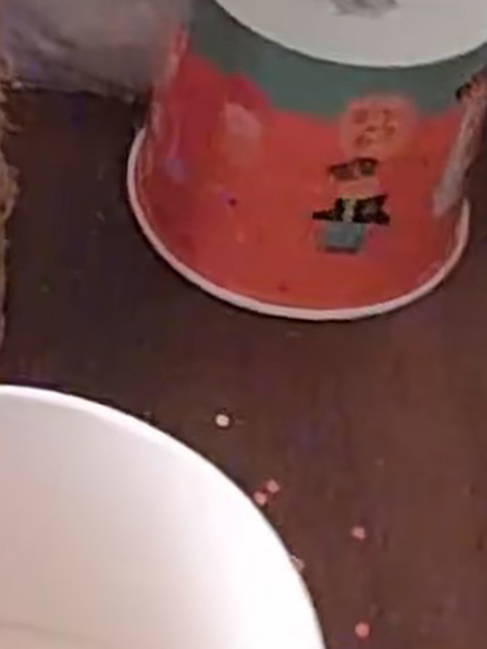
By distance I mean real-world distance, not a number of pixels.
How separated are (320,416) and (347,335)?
0.153 ft

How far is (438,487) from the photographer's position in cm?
47.8

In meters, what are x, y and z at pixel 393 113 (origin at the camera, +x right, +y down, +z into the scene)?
(0.057, -0.081, 0.446)

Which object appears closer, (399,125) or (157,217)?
(399,125)

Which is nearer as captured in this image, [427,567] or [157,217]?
[427,567]

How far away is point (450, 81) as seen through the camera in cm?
45.2

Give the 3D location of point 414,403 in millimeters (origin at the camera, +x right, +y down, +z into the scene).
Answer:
(72, 33, 504)

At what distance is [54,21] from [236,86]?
0.523 feet

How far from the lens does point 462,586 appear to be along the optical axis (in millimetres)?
452

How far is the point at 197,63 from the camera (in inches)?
18.45

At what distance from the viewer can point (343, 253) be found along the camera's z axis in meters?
0.495

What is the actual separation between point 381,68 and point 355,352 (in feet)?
0.445

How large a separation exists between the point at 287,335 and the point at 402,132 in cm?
11.0

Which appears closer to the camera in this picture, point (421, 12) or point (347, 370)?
point (421, 12)

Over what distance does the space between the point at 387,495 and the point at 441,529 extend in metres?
0.024

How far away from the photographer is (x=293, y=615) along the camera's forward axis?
29.0cm

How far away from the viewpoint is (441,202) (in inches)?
19.48

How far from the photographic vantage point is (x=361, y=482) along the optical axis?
0.474 m

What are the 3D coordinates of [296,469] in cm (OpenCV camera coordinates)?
(2.1, 5.9, 47.3)

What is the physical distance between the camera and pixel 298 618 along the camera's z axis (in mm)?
289

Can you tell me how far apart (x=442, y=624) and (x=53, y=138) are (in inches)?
12.28
